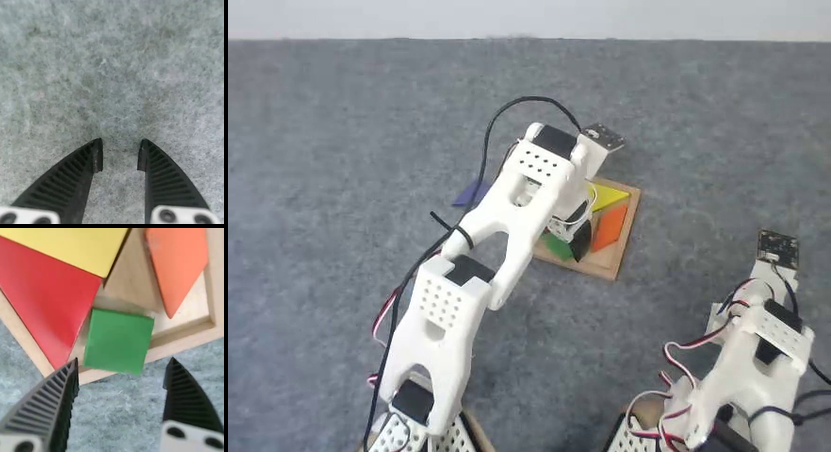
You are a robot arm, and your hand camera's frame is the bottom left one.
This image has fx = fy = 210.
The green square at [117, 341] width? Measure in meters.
0.034 meters

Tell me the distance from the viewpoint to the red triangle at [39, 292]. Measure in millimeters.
108 millimeters

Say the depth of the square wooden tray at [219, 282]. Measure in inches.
4.4 inches

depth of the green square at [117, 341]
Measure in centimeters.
11.8 centimeters

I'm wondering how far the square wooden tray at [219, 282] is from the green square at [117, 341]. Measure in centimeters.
6.0 centimeters

